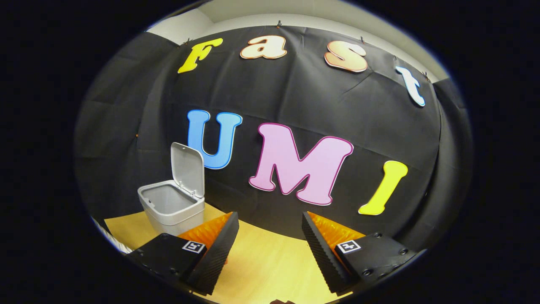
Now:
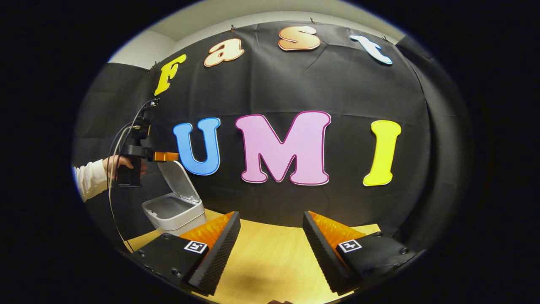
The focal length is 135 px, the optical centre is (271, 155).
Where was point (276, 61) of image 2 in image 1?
[318, 74]
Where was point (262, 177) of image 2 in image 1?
[269, 186]
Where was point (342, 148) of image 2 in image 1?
[352, 178]
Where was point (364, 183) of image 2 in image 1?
[359, 211]
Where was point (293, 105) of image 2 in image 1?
[322, 127]
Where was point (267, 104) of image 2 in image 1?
[297, 117]
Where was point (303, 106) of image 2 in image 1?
[331, 130]
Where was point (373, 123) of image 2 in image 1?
[386, 162]
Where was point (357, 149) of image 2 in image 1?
[364, 181]
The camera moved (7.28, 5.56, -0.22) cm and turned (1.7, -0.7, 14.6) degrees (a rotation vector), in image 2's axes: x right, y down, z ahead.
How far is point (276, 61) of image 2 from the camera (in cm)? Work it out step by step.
In image 1: (318, 74)
Lens distortion: too large to triangulate
Depth ≈ 42.1 cm
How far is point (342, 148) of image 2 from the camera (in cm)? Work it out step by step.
In image 1: (352, 178)
Lens distortion: too large to triangulate
Depth ≈ 43.3 cm
